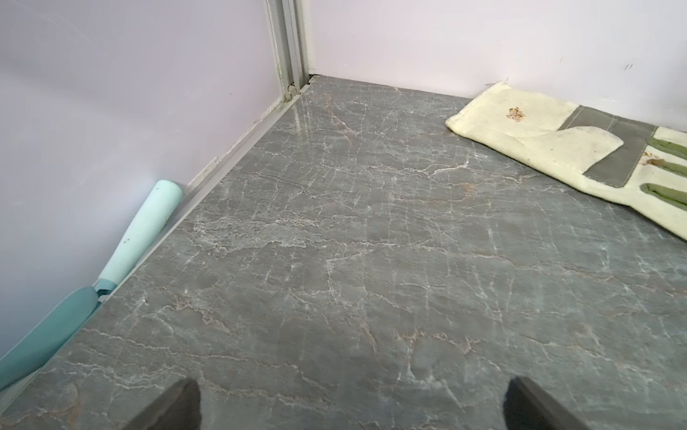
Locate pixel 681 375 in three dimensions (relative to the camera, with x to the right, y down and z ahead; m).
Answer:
(0.189, 0.084, 0.176)

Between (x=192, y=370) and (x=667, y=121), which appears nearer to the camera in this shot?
(x=192, y=370)

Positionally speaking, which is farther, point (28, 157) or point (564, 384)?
point (28, 157)

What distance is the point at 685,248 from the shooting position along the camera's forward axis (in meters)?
0.231

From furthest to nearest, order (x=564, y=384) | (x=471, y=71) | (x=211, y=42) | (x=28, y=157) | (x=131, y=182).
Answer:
1. (x=471, y=71)
2. (x=211, y=42)
3. (x=131, y=182)
4. (x=28, y=157)
5. (x=564, y=384)

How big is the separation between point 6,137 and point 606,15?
1.754ft

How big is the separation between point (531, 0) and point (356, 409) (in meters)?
0.410

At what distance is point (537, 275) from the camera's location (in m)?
0.222

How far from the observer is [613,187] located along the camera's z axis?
0.267 meters

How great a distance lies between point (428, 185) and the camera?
0.288 meters

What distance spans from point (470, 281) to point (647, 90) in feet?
1.073

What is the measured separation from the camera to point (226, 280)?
0.757 feet

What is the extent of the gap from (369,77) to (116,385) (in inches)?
16.54

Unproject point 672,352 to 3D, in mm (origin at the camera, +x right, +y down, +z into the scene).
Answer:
(192, 75, 183)

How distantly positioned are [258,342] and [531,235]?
8.40 inches

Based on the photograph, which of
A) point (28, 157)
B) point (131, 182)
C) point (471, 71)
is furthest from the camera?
point (471, 71)

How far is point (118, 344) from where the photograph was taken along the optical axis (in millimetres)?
204

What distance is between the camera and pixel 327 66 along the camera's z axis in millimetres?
465

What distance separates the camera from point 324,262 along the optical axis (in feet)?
0.781

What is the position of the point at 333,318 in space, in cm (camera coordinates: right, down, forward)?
(-0.6, 6.3, 20.8)

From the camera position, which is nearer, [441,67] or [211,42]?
[211,42]

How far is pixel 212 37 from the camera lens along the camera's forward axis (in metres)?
0.340

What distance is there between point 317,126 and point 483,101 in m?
0.197
